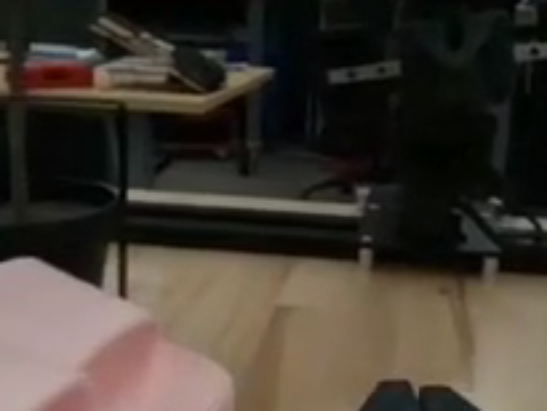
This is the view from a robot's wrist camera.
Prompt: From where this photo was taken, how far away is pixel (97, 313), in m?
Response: 0.39

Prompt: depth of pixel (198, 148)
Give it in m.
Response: 4.55

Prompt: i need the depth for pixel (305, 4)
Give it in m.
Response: 5.14

